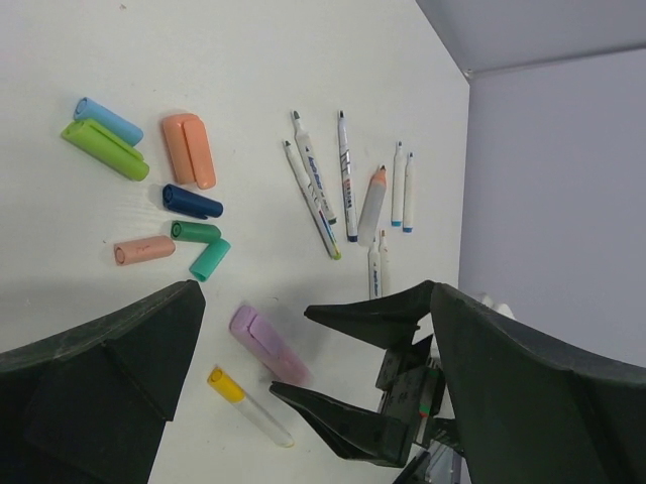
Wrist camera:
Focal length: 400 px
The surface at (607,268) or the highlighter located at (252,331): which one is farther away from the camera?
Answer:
surface at (607,268)
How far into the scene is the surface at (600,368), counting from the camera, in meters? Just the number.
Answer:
0.069
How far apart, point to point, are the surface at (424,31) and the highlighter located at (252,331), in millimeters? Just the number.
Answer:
520
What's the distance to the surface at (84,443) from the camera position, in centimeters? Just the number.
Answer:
8.0
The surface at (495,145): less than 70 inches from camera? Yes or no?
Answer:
yes
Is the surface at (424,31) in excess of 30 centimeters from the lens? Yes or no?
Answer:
yes
